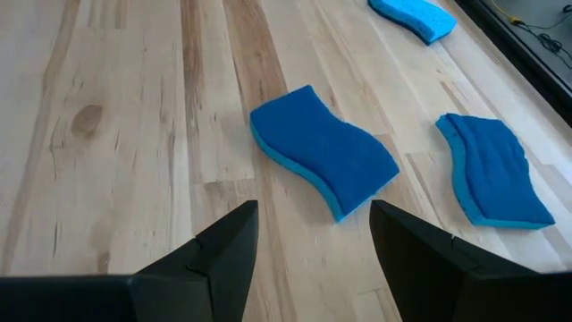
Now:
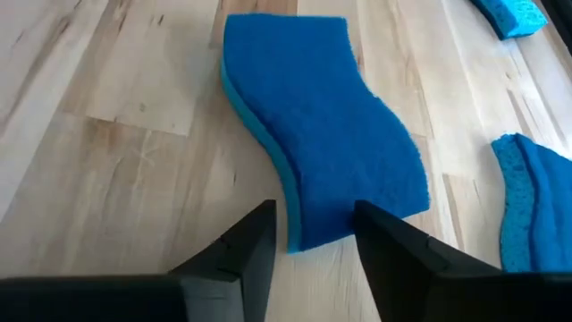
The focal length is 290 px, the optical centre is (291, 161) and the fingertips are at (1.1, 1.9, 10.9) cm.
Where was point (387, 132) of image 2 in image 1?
[361, 142]
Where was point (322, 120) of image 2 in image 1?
[324, 147]
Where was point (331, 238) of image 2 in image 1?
[354, 207]
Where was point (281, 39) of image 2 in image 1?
[287, 110]
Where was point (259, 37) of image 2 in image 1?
[275, 114]
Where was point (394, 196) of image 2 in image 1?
[378, 175]
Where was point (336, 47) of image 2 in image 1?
[314, 105]
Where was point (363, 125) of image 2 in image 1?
[347, 143]
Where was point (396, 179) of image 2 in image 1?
[375, 165]
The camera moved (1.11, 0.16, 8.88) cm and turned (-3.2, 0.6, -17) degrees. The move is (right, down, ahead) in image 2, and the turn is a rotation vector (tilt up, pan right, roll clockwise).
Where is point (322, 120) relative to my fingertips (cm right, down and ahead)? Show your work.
Match in image 1: (324, 147)
Lens distortion: small
Without the rotation = (324, 147) rotated by (3.2, -0.6, 17) degrees = (326, 141)
Shift in y = 141 - 120 = 21 px
Pixels from centre = 141 - 161 = -20 px
Depth = (focal length · move down - pixels from centre · move ahead) / shift = (290 · 0.16 - (-20) · 8.88) / 21 = (46.4 - (-177.6)) / 21 = 224 / 21 = 10.7 cm
Right of the camera = (x - centre x) · depth / focal length = (322 - 291) · 10.7 / 290 = 1.1 cm
Down from the camera = (y - centre y) · depth / focal length = (120 - 161) · 10.7 / 290 = -1.5 cm
From the fingertips = (right, down, depth) - fingertips = (1.1, -1.5, 10.7) - (1.1, 1.9, 10.9) = (0.0, -3.4, -0.2) cm
Is that point where the fingertips would close? no
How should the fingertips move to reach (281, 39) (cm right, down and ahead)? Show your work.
Match in image 1: (287, 110)
Lens distortion: small
Without the rotation = (287, 110) rotated by (3.2, -0.6, 17) degrees = (302, 94)
Shift in y = 94 - 39 = 55 px
Pixels from centre = 94 - 161 = -67 px
Depth = (focal length · move down - pixels from centre · move ahead) / shift = (290 · 0.16 - (-67) · 8.88) / 55 = (46.4 - (-594.96)) / 55 = 641.36 / 55 = 11.7 cm
Right of the camera = (x - centre x) · depth / focal length = (281 - 291) · 11.7 / 290 = -0.4 cm
Down from the camera = (y - centre y) · depth / focal length = (39 - 161) · 11.7 / 290 = -4.9 cm
From the fingertips = (right, down, depth) - fingertips = (-0.4, -4.9, 11.7) - (1.1, 1.9, 10.9) = (-1.5, -6.8, 0.8) cm
Is that point where the fingertips would close? no
